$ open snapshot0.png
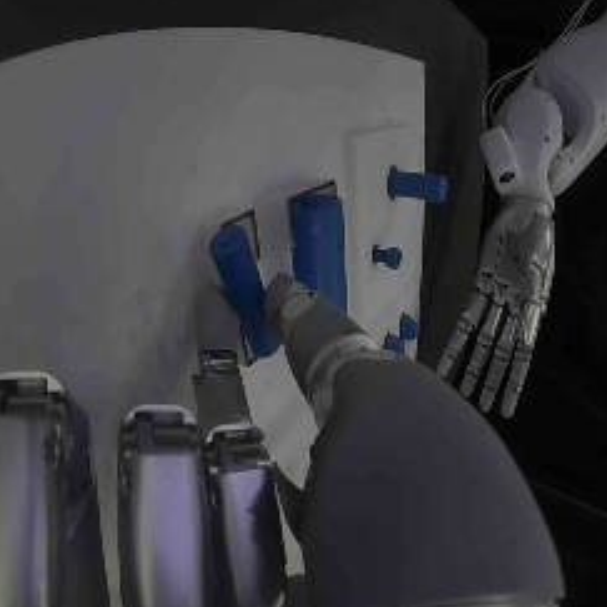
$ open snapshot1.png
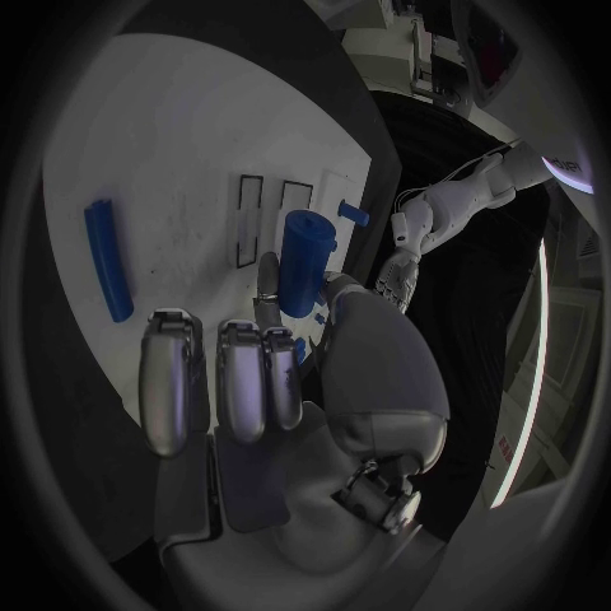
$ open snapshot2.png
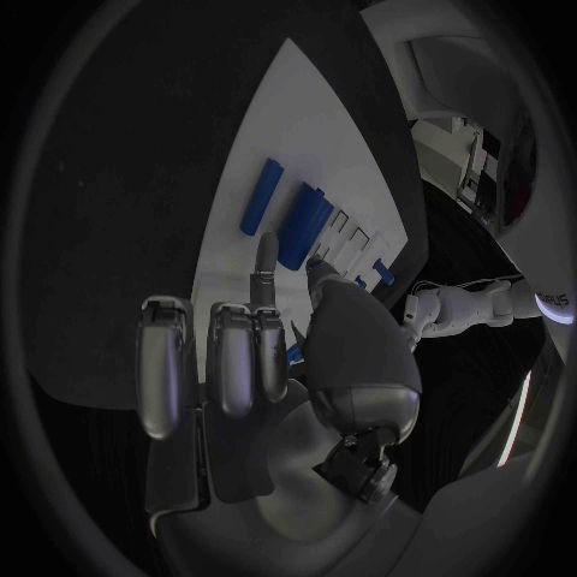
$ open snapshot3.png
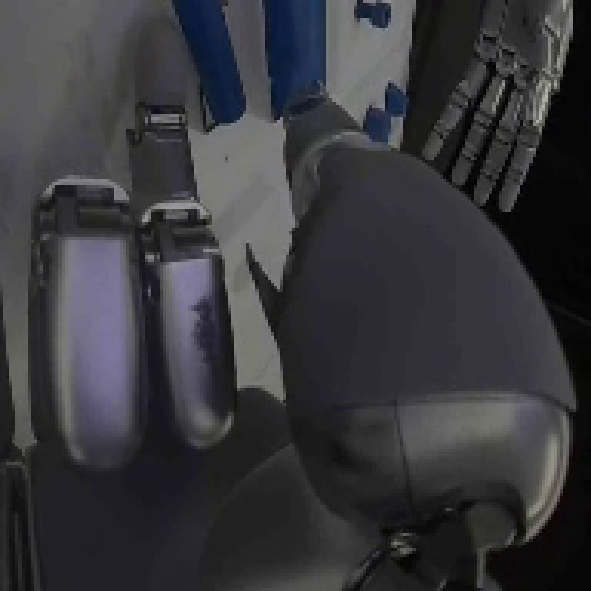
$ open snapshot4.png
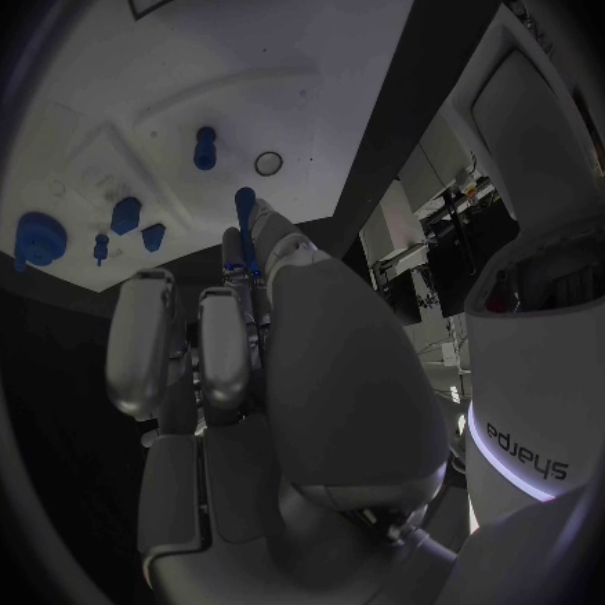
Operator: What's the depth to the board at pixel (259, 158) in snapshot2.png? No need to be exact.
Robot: Approximately 11 centimetres.
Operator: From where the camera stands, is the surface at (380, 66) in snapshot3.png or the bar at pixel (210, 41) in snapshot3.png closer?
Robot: The bar at pixel (210, 41) in snapshot3.png.
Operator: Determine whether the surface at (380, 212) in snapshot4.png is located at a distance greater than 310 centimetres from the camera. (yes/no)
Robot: No.
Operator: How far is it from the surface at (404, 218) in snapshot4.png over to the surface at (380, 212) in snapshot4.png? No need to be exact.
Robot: Approximately 25 centimetres.
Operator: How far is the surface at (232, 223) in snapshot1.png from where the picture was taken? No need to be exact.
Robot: Approximately 12 centimetres.
